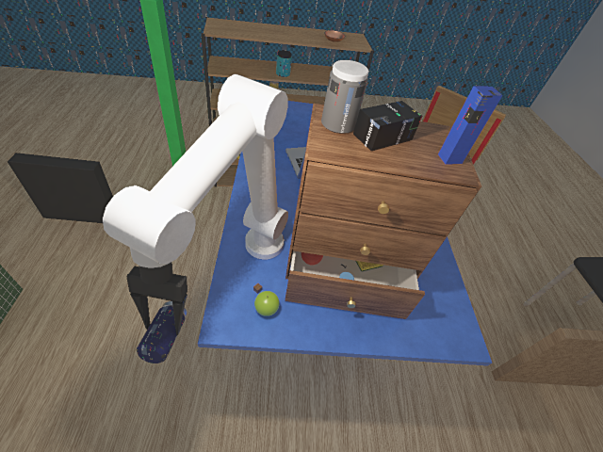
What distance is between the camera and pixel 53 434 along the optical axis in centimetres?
136.8

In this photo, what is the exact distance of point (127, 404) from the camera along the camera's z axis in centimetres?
147.0

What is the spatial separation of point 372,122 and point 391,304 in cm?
55.3

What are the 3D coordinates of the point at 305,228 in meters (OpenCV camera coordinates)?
(0.012, 0.006, 0.933)

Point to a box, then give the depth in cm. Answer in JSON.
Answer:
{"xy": [469, 123], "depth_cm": 74.4}

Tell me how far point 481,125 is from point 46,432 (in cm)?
188.4

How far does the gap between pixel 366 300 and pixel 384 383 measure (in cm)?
86.1

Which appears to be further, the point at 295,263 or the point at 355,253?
the point at 295,263

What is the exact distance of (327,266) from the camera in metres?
1.19

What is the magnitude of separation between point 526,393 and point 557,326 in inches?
21.31

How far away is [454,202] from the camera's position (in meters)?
0.81

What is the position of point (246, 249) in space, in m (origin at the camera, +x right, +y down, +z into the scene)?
(-0.196, 0.082, 1.207)

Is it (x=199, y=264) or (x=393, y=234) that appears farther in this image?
(x=199, y=264)

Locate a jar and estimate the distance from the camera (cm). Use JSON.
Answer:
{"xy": [344, 96], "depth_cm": 78.0}

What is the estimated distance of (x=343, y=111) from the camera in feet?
2.65

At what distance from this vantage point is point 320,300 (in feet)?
3.48

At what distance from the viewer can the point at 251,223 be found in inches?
43.33

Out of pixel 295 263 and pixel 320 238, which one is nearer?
pixel 320 238

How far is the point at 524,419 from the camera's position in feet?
5.37
